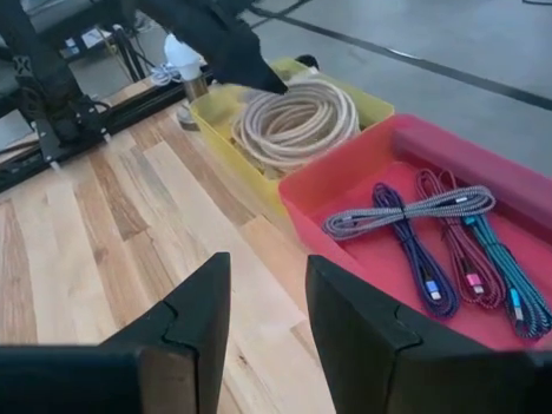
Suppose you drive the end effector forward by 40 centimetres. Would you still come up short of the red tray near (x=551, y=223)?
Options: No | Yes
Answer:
No
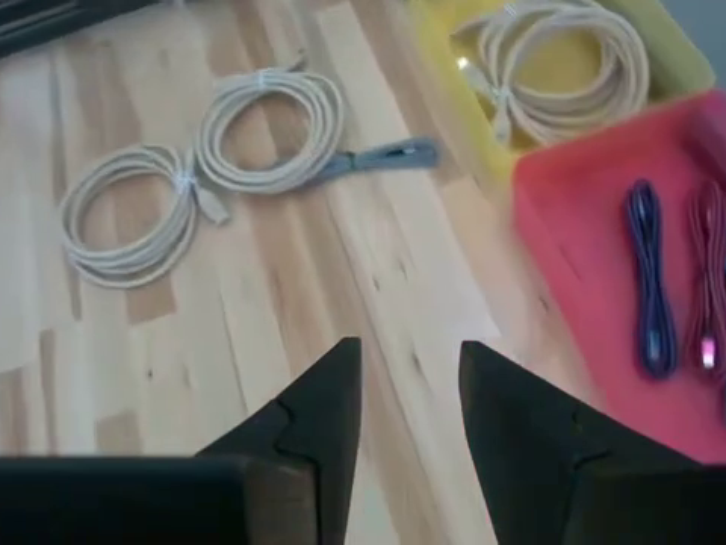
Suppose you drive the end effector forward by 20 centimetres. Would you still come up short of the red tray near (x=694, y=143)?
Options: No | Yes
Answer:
Yes
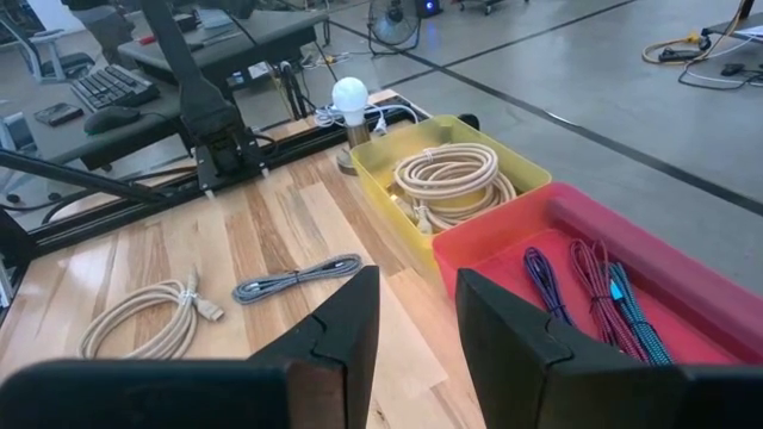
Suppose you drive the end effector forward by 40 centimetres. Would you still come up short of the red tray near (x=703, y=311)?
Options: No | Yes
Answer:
No
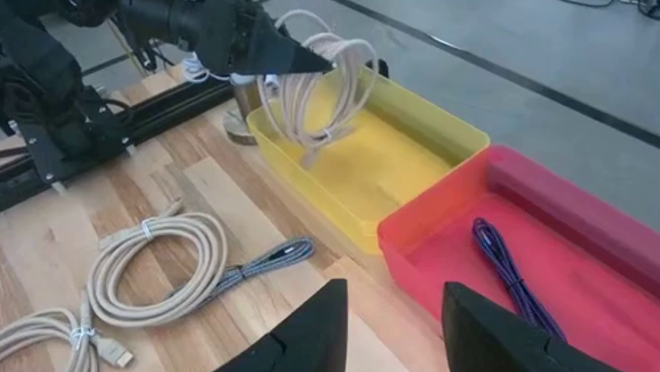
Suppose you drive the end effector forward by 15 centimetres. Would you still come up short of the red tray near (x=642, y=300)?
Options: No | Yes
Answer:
Yes
